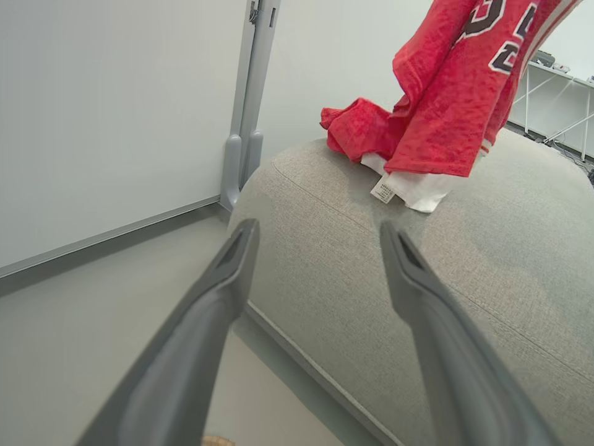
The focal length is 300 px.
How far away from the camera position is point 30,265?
1.664 ft

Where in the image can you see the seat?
(471,278)

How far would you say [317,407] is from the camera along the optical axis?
0.492m

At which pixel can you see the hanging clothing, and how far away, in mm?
(452, 106), 249 mm

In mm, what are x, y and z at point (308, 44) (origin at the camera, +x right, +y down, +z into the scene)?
(29, -429, 704)

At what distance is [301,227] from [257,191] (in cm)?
9.4

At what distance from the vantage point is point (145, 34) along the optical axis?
44.1 cm

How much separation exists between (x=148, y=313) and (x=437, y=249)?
1.630ft

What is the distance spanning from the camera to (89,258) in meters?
0.608

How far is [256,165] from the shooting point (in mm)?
790

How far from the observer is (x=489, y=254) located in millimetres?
325

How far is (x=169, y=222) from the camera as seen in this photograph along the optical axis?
0.749m

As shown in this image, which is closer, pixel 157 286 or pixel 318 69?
pixel 157 286

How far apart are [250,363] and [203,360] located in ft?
1.666

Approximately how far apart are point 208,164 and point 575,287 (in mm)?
663

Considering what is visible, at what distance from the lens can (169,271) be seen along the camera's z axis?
0.635 m

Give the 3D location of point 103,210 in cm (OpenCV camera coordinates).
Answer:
(-35.2, -2.3, 55.6)

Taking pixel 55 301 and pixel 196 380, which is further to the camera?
pixel 55 301
